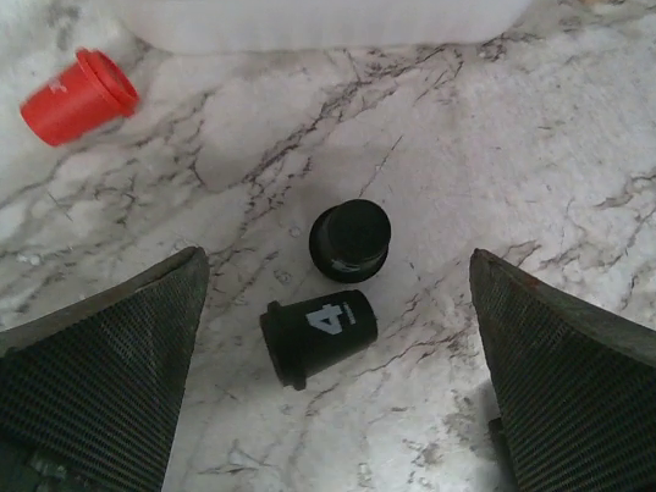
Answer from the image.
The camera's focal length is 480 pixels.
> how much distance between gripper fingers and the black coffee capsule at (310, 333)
roughly 5.0 centimeters
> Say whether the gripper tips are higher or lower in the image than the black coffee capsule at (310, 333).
higher
